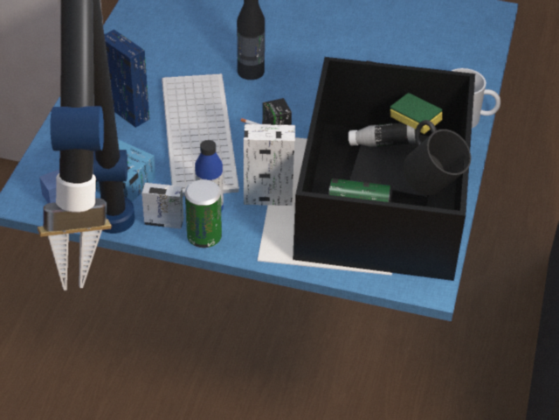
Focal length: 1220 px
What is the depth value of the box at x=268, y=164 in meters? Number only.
2.29

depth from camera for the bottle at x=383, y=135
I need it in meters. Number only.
2.39

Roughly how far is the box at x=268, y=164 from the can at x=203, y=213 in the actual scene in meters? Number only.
0.17

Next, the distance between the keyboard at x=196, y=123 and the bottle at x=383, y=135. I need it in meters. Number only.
0.39

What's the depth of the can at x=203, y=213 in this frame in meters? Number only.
2.21

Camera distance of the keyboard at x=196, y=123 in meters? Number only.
2.51

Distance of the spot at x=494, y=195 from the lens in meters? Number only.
3.58

